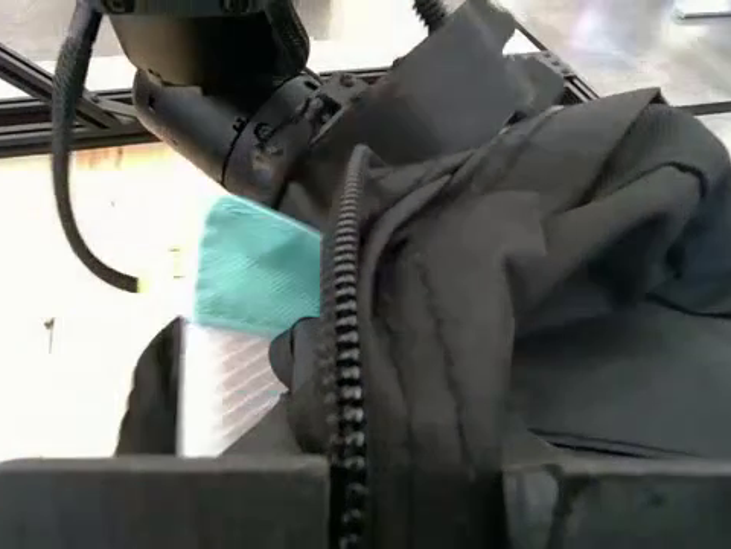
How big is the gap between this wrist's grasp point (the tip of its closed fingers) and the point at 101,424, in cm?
25.5

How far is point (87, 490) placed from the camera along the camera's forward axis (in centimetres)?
3.2

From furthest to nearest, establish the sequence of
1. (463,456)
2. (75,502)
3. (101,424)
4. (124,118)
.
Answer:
1. (124,118)
2. (101,424)
3. (463,456)
4. (75,502)

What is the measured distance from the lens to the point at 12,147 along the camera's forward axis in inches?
17.17

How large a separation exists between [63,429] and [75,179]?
0.245m

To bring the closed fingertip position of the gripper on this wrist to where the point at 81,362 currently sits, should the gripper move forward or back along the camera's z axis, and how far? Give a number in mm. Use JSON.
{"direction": "forward", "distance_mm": 206}

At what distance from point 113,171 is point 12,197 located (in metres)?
0.088

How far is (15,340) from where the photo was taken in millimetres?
319

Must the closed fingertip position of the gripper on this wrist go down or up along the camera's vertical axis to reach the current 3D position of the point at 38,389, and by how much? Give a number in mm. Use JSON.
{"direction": "down", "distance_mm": 56}

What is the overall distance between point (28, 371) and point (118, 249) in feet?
0.379

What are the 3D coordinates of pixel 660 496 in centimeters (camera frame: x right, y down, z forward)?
(2.0, 1.5, 3.6)

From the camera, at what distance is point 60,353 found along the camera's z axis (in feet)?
1.041

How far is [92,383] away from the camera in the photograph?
30.7cm

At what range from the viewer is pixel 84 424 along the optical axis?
11.39 inches

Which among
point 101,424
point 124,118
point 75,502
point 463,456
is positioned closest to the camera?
point 75,502

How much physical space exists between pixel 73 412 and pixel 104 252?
137 mm

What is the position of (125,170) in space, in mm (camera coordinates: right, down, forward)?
(-225, -98, 442)

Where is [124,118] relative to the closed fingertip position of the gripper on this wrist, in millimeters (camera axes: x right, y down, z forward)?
(-234, -170, 346)

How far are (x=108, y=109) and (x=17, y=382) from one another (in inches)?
10.89

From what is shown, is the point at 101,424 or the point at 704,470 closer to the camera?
the point at 704,470

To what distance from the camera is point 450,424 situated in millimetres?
68

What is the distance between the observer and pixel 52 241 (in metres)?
0.378

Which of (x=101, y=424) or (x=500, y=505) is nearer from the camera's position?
(x=500, y=505)

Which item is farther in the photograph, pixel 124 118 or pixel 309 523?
pixel 124 118

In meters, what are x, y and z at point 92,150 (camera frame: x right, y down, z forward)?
(-0.267, -0.122, 0.457)

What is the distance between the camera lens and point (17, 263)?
0.361 m

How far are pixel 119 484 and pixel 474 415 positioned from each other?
5.0 cm
